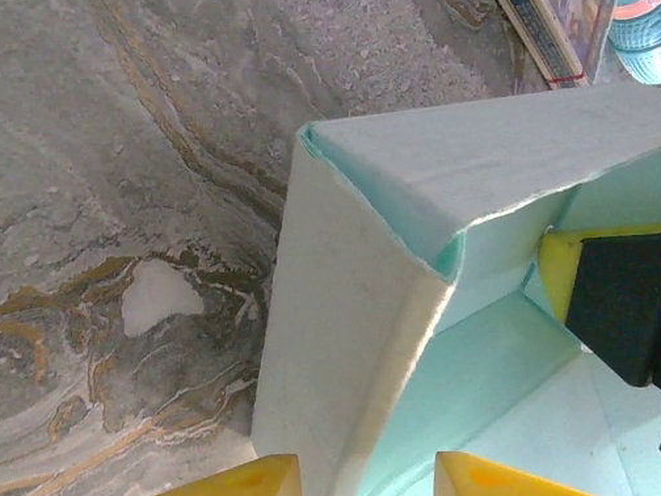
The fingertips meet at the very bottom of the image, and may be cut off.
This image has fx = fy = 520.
Find the distance between the paper box at [413, 345] and the camera. Roughly is fine.
8cm.
To get the paper box at [413, 345] straight ahead of the gripper, up or down in its camera view?
Up.
